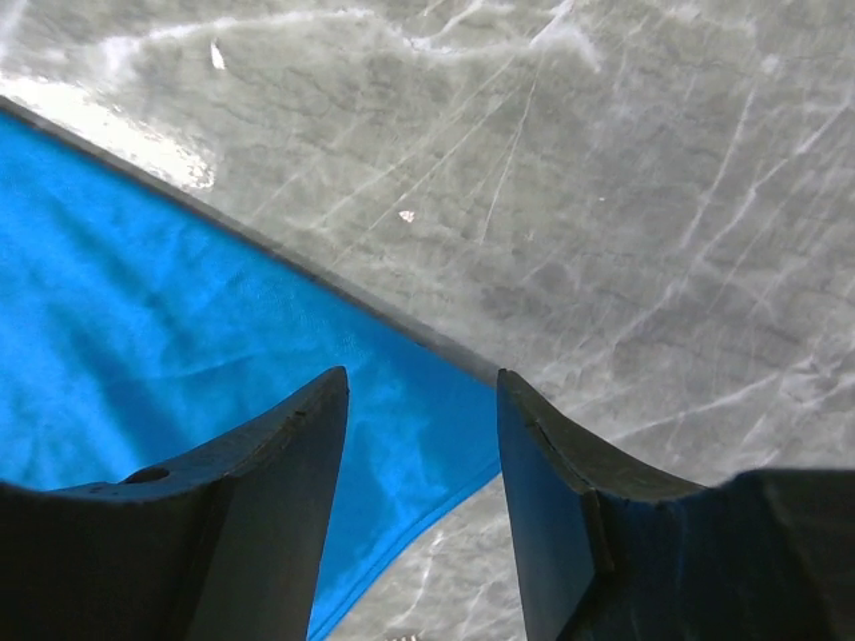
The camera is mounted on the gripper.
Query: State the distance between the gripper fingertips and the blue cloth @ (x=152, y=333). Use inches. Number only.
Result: 4.7
